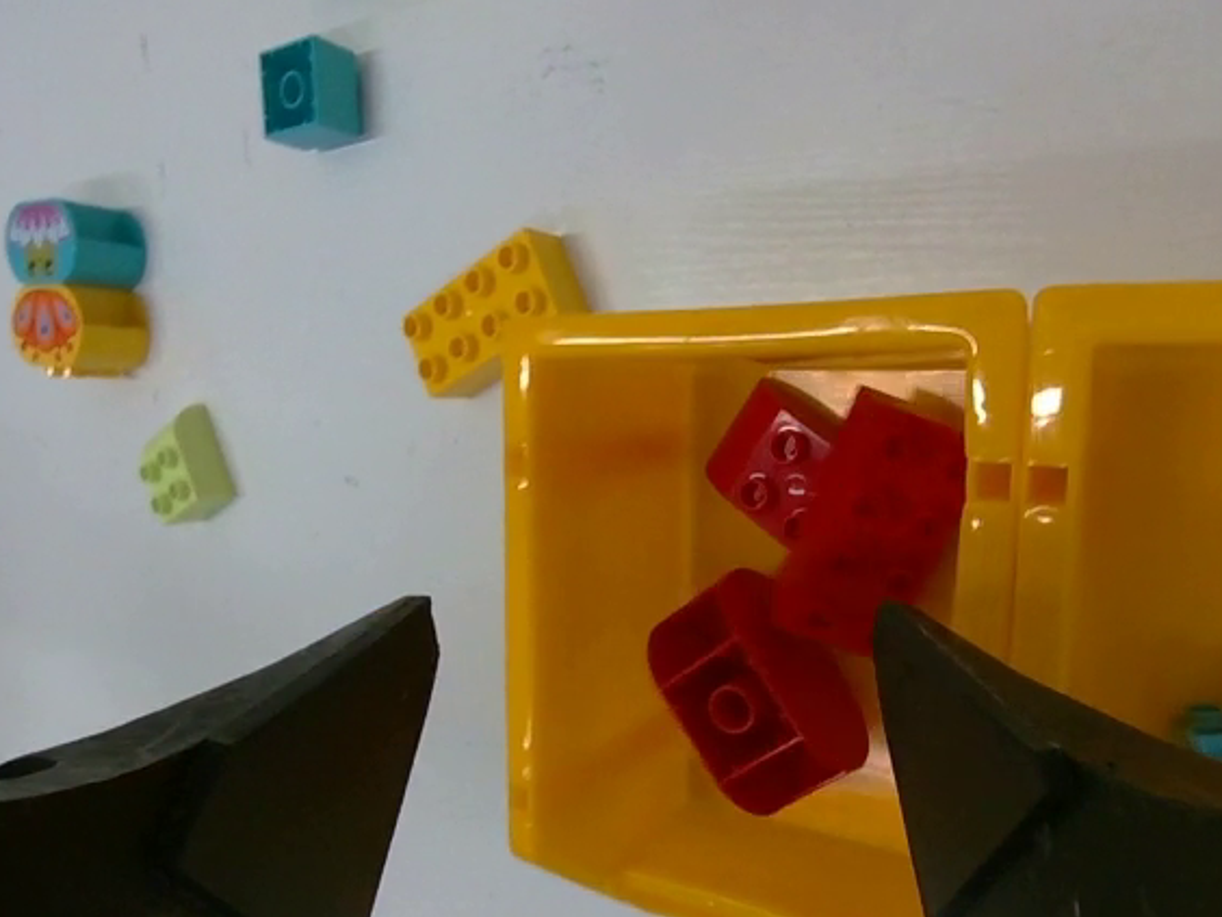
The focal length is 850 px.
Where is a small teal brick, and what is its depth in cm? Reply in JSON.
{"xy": [310, 74], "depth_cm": 30.7}
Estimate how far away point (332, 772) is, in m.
0.11
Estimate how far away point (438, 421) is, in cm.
32.3
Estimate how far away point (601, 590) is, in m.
0.23
